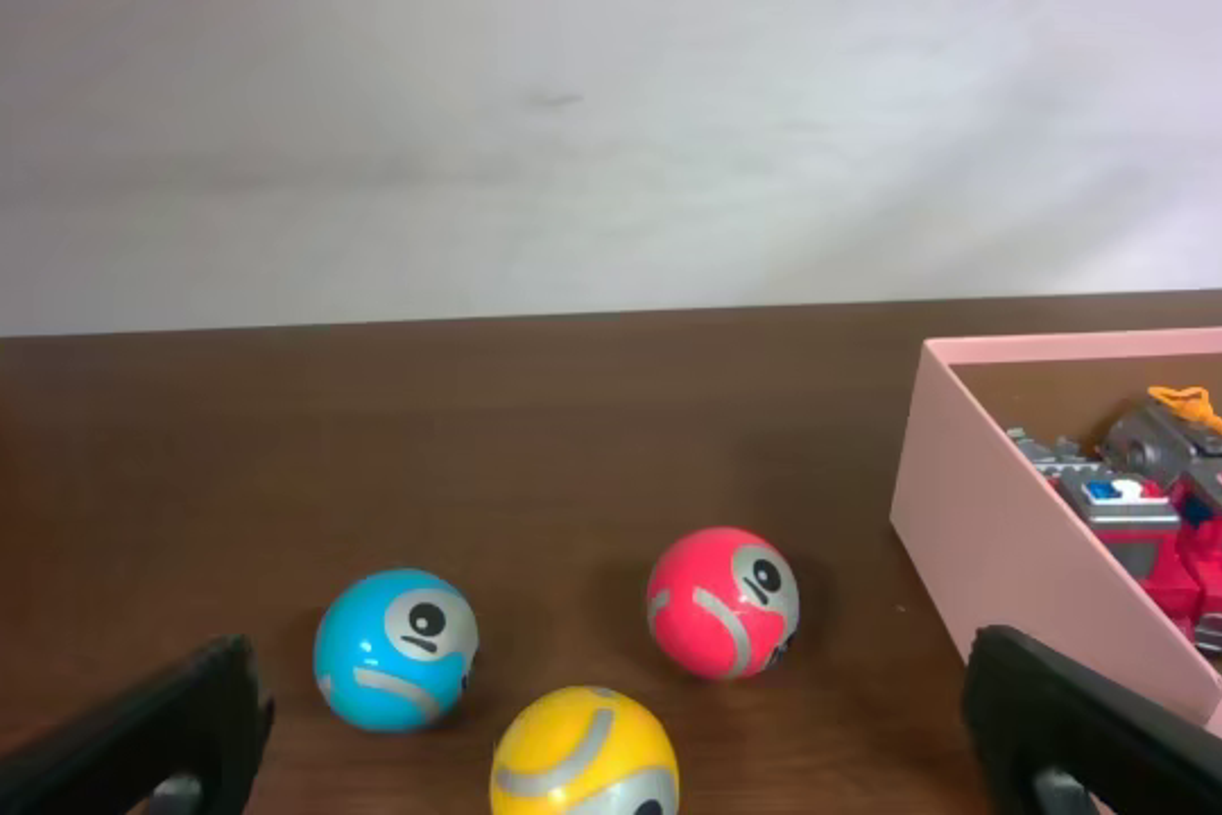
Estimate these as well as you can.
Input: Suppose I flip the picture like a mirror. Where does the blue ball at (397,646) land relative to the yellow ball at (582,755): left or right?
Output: right
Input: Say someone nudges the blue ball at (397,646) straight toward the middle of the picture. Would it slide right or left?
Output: right
